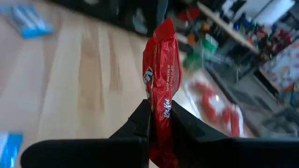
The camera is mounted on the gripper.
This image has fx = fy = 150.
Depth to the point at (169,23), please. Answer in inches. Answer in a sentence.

The range from the camera to the point at (169,23) is 3.9 inches.

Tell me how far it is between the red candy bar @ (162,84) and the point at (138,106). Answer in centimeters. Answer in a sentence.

As the crow flies, the red candy bar @ (162,84) to the point at (138,106) is 2.0 centimeters.

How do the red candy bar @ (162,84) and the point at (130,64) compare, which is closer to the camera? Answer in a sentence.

Of the red candy bar @ (162,84) and the point at (130,64), nearest the camera position is the red candy bar @ (162,84).

